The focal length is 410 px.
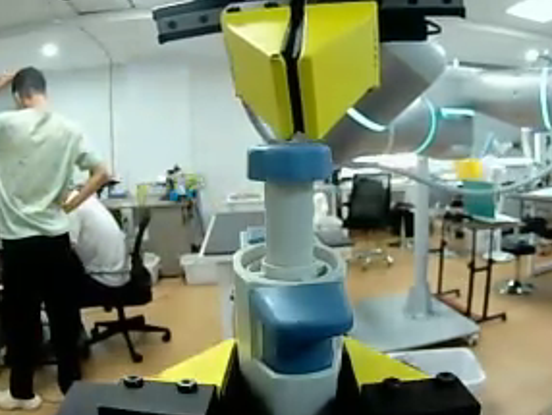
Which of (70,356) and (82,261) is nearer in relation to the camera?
(70,356)

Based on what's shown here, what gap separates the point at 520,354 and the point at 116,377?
2.334 metres

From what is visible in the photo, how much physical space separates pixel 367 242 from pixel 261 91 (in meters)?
5.042

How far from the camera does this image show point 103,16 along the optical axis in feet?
10.896

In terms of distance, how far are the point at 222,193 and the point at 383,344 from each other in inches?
137.75

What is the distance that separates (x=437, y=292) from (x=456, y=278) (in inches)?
19.79

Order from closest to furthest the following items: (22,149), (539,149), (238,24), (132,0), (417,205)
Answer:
1. (238,24)
2. (22,149)
3. (417,205)
4. (132,0)
5. (539,149)

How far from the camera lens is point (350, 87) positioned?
97 mm

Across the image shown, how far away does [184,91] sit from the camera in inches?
198.28

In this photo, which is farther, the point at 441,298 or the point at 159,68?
the point at 159,68

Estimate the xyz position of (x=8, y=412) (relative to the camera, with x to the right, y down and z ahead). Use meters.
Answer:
(-1.366, 1.063, 1.577)

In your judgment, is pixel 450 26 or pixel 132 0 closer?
pixel 132 0

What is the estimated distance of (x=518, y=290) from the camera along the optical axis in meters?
3.010

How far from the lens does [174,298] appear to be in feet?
11.071

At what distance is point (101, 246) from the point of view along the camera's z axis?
2198mm

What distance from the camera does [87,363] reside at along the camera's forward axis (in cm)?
216.2

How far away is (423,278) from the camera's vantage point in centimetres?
250.5

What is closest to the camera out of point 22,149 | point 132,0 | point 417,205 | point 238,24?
point 238,24

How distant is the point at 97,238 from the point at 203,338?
3.185ft

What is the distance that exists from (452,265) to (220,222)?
2.537 metres

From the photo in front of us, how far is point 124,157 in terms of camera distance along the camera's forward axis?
16.438 ft

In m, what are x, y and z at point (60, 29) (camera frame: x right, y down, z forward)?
(-2.114, -1.704, 3.329)

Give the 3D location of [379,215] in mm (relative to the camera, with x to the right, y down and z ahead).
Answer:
(1066, 85, 4150)
